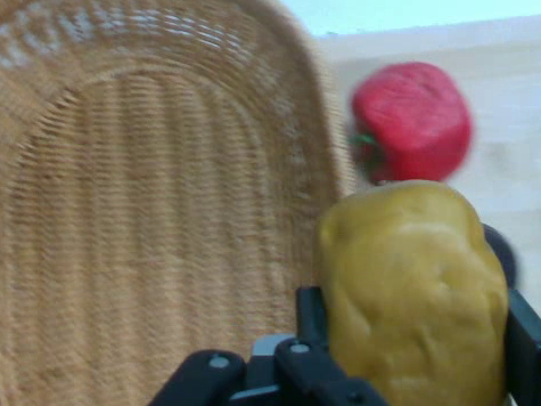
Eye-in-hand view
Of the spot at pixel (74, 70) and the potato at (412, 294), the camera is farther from the spot at pixel (74, 70).
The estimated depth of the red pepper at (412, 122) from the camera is 15.5 inches.
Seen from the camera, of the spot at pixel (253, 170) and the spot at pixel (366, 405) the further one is the spot at pixel (253, 170).
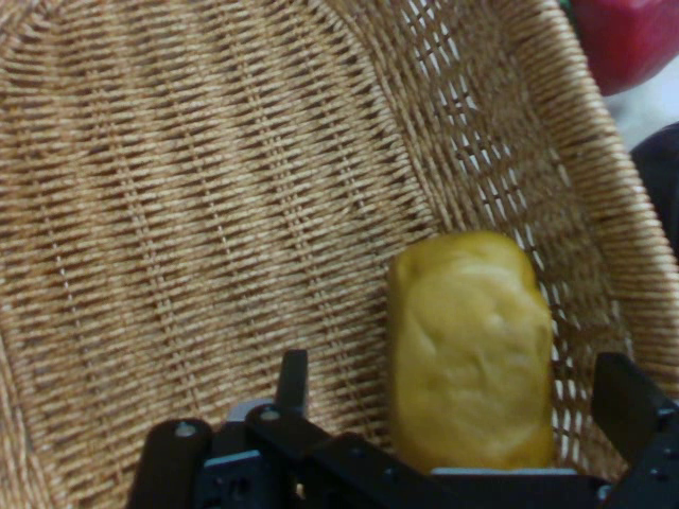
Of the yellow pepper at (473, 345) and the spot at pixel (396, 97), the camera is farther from the spot at pixel (396, 97).
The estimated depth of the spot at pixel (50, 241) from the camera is 9.9 inches.
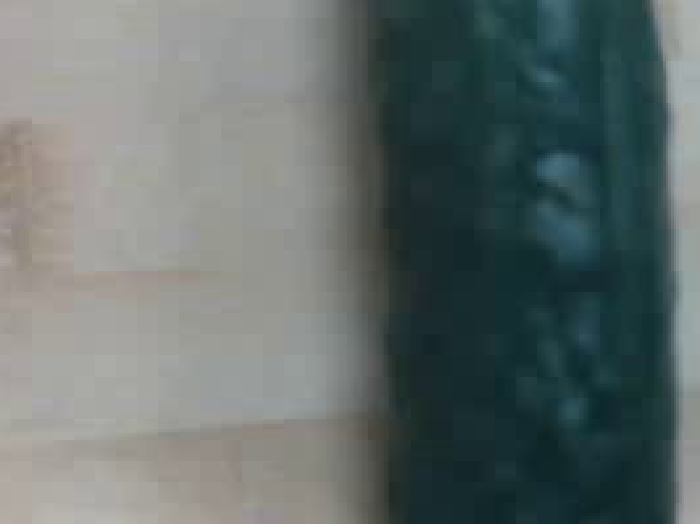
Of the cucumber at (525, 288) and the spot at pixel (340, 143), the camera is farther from the spot at pixel (340, 143).
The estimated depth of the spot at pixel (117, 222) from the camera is 9.5 inches.
